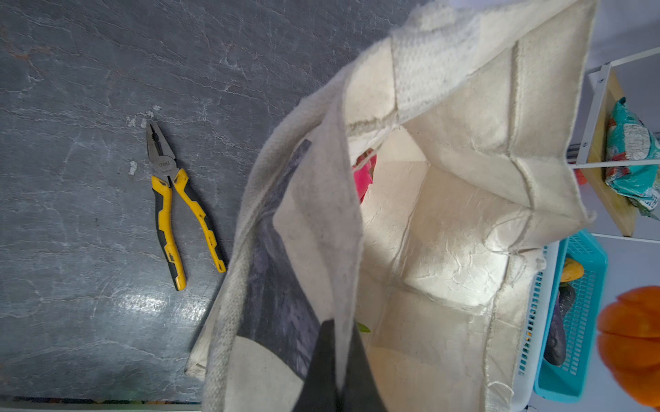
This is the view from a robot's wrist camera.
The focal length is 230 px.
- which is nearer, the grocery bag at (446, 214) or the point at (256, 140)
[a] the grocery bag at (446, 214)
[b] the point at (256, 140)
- a
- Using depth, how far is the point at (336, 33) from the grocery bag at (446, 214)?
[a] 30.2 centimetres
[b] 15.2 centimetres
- a
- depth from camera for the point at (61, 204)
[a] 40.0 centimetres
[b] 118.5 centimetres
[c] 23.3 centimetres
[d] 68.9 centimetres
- c
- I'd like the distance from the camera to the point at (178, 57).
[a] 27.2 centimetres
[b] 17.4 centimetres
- a
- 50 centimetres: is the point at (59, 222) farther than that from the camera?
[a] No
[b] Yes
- a
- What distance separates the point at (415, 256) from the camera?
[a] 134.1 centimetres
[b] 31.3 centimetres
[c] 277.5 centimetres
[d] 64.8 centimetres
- b
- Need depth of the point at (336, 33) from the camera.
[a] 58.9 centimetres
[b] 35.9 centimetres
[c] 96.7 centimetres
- b
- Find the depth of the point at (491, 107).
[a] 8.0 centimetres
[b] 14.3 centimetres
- b
